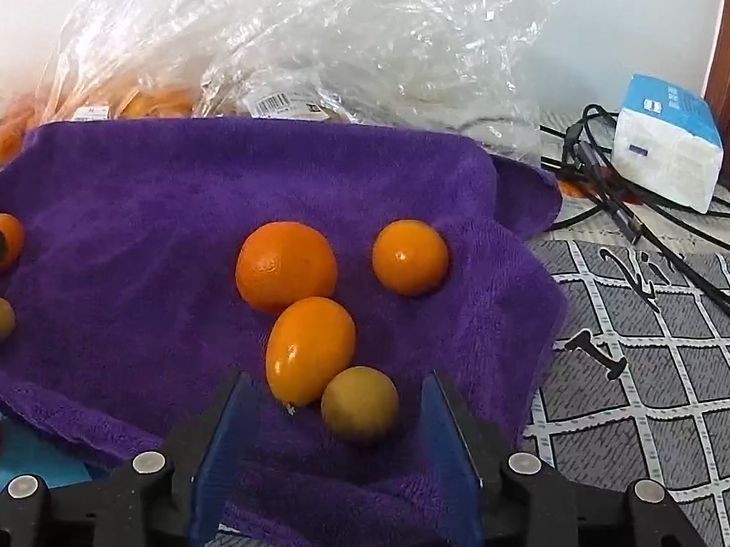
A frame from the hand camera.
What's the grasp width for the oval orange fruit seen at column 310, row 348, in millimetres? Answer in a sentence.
The real-world width of the oval orange fruit seen at column 310, row 348 is close to 40 mm.
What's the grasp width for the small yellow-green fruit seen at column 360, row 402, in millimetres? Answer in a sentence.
The real-world width of the small yellow-green fruit seen at column 360, row 402 is close to 27 mm.
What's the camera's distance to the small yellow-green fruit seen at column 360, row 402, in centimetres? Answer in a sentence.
The small yellow-green fruit seen at column 360, row 402 is at a depth of 14.0 cm.
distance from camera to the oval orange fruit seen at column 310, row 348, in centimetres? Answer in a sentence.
The range from the camera to the oval orange fruit seen at column 310, row 348 is 15.1 cm.
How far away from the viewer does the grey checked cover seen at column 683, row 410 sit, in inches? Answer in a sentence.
The depth of the grey checked cover seen at column 683, row 410 is 5.6 in.
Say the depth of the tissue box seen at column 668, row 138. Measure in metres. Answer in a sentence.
The distance between the lens and the tissue box seen at column 668, row 138 is 0.235 m.
